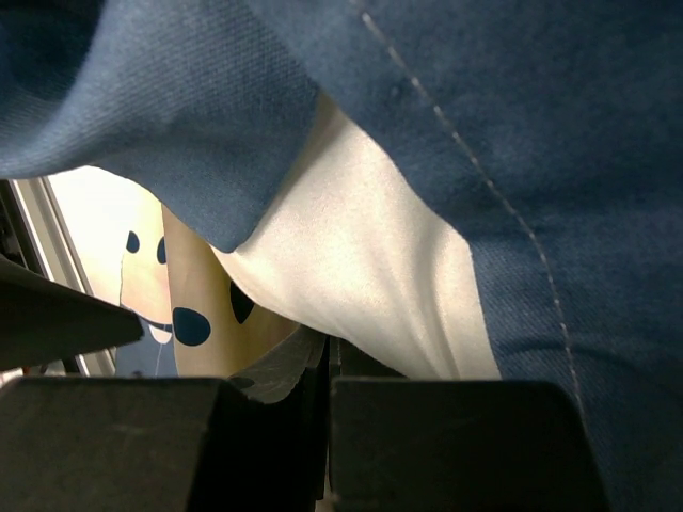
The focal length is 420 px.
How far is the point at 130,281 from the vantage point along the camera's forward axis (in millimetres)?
267

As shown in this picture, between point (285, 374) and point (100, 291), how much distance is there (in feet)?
0.874

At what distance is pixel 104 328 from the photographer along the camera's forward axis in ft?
0.604

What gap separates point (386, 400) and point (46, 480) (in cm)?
2.5

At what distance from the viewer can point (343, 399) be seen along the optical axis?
0.033 meters

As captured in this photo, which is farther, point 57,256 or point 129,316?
point 57,256

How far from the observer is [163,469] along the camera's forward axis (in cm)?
2.9

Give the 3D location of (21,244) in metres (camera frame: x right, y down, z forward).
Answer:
(-0.270, -0.007, 0.340)

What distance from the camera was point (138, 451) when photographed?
30 millimetres

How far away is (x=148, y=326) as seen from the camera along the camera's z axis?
26.2cm

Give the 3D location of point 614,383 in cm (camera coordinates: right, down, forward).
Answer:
(4.9, 2.4, 7.7)

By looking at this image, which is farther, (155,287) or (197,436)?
(155,287)

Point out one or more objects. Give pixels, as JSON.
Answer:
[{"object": "hem", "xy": [247, 204]}, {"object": "pillow", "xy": [352, 245]}]

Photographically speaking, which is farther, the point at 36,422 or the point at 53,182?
the point at 53,182

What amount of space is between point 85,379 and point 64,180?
1.072 feet

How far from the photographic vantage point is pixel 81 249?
0.969ft

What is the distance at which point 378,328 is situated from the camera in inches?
3.64
